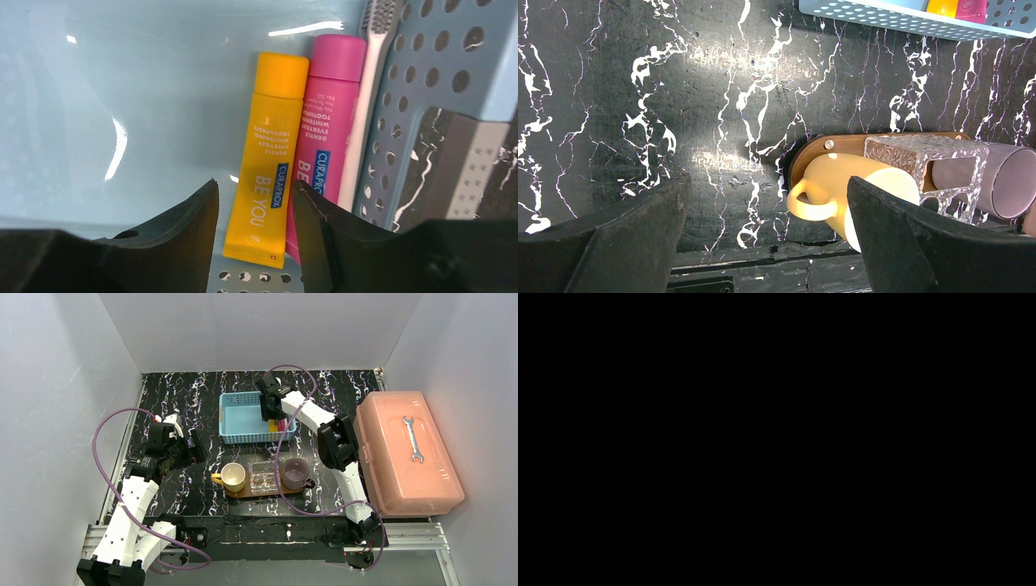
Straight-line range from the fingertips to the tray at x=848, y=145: 199 millimetres.
